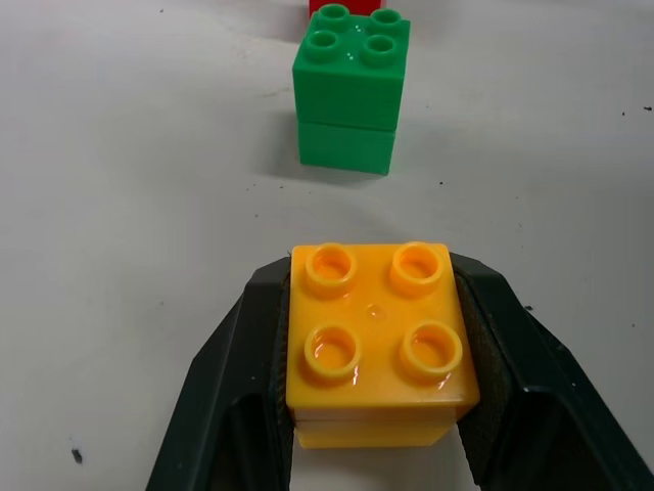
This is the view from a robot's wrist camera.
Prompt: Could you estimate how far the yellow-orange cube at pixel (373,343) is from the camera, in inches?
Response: 2.8in.

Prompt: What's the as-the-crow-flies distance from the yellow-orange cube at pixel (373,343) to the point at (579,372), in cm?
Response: 3.2cm.

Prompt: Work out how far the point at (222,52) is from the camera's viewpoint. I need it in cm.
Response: 18.2cm.

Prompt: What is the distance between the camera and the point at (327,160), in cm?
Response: 13.9cm.

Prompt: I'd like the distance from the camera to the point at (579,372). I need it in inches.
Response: 2.4in.

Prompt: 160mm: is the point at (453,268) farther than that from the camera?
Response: Nope.

